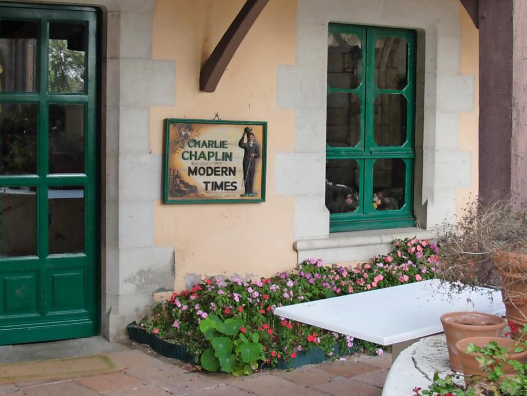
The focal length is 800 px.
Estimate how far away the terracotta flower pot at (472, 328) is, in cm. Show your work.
Endpoints: (440, 322), (506, 322)
Physical size ≈ 24.2 cm
Size in the image = 506 − 440 = 66 px
Depth = focal length × physical size / size in the image = 800 × 24.2 / 66 = 293.3 cm
